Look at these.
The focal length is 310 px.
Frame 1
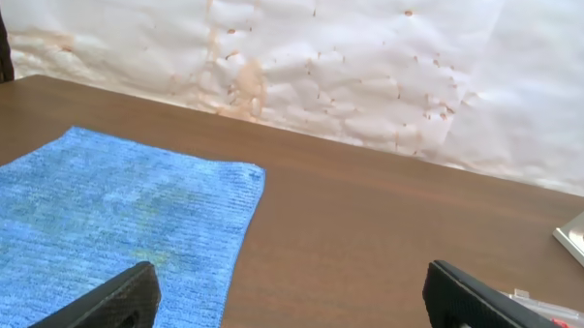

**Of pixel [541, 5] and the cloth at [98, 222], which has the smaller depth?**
cloth at [98, 222]

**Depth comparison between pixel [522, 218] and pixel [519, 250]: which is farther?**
pixel [522, 218]

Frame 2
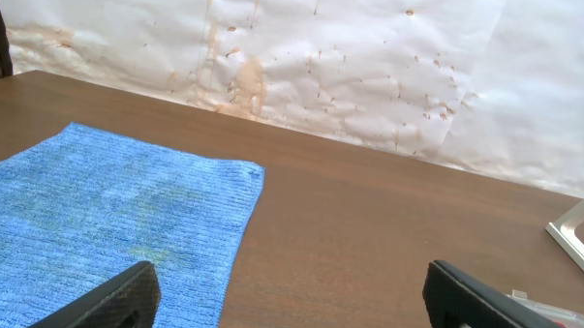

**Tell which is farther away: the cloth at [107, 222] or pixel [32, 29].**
pixel [32, 29]

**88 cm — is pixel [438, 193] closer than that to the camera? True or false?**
true

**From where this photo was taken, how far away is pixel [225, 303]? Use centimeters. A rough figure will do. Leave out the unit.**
27

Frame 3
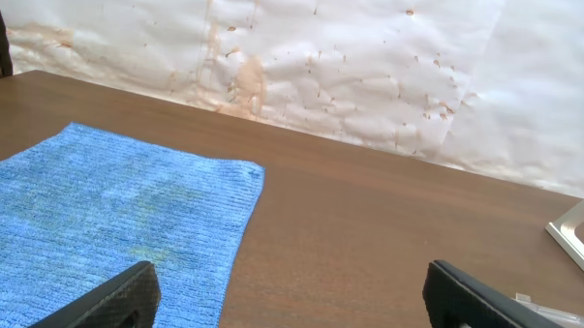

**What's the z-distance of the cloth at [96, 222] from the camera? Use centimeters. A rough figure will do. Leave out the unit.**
31

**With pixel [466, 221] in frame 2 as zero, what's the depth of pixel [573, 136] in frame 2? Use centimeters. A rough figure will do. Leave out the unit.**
12

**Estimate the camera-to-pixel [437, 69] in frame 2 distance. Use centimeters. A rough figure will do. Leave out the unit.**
56

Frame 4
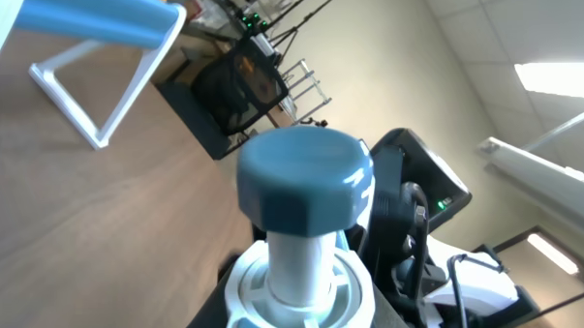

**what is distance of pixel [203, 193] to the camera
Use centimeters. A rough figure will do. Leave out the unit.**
81

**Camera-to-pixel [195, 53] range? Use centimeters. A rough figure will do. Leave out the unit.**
199

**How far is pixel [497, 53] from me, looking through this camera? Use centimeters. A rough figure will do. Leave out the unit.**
364

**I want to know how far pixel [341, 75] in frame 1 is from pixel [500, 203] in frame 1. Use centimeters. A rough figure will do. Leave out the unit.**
35

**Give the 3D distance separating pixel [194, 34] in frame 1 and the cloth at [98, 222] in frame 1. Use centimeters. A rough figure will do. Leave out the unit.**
38

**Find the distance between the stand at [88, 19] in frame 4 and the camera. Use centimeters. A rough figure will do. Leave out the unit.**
33

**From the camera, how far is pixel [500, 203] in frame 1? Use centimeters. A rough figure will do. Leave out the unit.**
54

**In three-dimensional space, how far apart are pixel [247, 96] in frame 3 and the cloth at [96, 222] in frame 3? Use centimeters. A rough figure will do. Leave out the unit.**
36

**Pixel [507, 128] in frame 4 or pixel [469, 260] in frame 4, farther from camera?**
pixel [507, 128] in frame 4

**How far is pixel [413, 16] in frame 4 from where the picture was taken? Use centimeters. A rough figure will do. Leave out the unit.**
413

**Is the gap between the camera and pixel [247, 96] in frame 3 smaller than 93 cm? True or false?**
true

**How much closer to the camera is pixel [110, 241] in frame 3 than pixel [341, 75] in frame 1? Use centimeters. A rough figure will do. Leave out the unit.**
28

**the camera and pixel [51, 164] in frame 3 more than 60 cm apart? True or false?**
false

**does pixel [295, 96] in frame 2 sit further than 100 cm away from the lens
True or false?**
false

